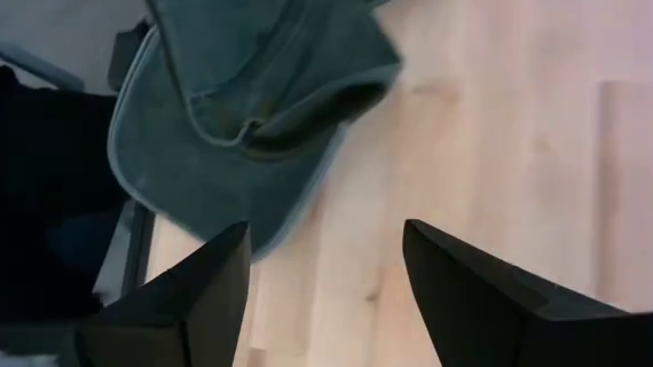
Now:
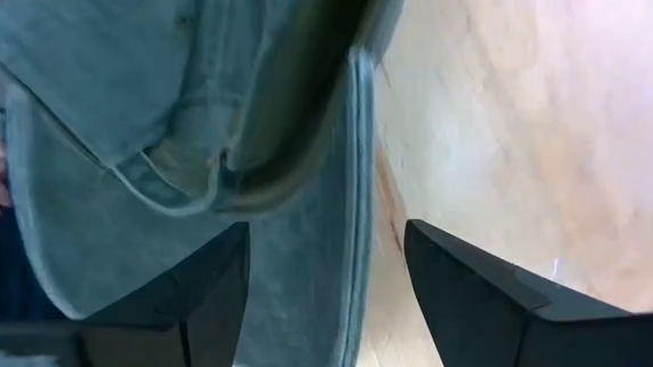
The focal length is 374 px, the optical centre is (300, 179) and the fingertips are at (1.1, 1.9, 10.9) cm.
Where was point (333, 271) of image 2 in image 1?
[286, 207]
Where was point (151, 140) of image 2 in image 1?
[209, 93]
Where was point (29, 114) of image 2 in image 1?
[155, 46]
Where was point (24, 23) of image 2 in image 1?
out of view
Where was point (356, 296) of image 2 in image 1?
[295, 217]
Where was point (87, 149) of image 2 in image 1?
[176, 81]
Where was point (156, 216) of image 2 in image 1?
[195, 135]
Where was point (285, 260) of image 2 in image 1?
[259, 190]
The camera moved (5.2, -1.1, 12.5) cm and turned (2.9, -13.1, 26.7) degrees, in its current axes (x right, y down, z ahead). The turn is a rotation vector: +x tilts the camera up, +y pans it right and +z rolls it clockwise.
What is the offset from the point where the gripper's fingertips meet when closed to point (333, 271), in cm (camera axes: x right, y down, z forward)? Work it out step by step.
Same point in image 1: (286, 207)
Lens distortion: small
With the camera's turn undone = (286, 207) rotated by (-2.9, 13.1, -26.7) degrees = (389, 210)
Disparity in y = 210 − 271 = -61 px
Pixels from centre = 210 − 179 = 31 px
Depth = (focal length × move down − pixels from centre × move ahead) / disparity = (374 × (-1.1) − 31 × 12.5) / (-61) = (-411.4 − 387.5) / (-61) = -798.9 / (-61) = 13.1 cm
Right of the camera = (x − centre x) × depth / focal length = (333 − 300) × 13.1 / 374 = 1.2 cm
Down from the camera = (y − centre y) × depth / focal length = (271 − 179) × 13.1 / 374 = 3.2 cm
Offset = (right, down, depth) − fingertips = (1.2, 3.2, 13.1) − (1.1, 1.9, 10.9) = (0.1, 1.3, 2.2) cm
Between the fingers? no
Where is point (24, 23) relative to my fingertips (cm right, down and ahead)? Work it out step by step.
Same point in image 1: out of view, so can't triangulate
Depth ≈ 15.7 cm
Right of the camera ≈ -11.8 cm
Down from the camera ≈ -6.6 cm
Offset = (right, down, depth) − fingertips = (-11.8, -6.6, 15.7) − (1.1, 1.9, 10.9) = (-12.9, -8.5, 4.8) cm
Between the fingers? no
